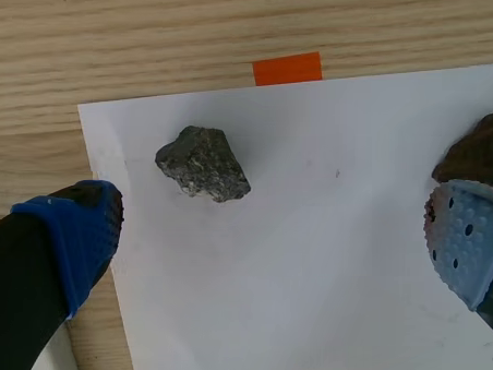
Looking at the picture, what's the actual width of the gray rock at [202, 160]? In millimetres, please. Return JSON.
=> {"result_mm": 25}
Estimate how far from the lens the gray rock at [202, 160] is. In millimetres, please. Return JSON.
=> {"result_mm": 121}
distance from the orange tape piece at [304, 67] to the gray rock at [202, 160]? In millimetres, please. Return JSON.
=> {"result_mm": 42}
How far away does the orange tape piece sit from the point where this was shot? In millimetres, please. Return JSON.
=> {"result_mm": 128}
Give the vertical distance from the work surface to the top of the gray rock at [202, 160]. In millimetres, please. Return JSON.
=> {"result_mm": 19}
